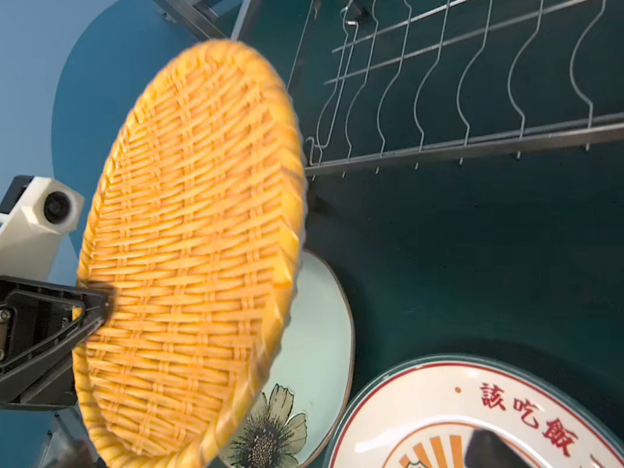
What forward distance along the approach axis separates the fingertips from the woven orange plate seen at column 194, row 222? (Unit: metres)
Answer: About 0.109m
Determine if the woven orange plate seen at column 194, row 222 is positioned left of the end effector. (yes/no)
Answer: Yes
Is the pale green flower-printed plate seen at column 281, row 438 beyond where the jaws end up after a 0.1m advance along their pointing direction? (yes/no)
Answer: Yes
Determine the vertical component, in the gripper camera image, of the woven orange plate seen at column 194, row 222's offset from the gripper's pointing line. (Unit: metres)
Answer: 0.010m up
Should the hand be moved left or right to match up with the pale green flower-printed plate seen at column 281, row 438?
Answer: Right
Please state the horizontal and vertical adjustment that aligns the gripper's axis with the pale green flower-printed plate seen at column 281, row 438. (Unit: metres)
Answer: 0.010m right; 0.217m down
